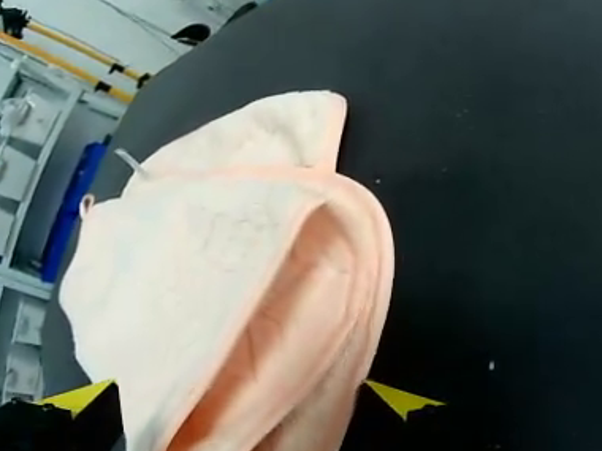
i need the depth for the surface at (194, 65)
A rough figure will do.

About 0.42 meters.

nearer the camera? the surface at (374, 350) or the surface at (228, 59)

The surface at (374, 350).

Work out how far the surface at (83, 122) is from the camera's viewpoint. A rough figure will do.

About 1.75 meters.

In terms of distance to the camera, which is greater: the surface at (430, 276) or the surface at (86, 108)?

The surface at (86, 108).

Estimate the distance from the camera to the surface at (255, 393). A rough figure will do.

About 0.09 meters.

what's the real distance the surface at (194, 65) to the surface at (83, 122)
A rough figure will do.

About 1.86 meters.

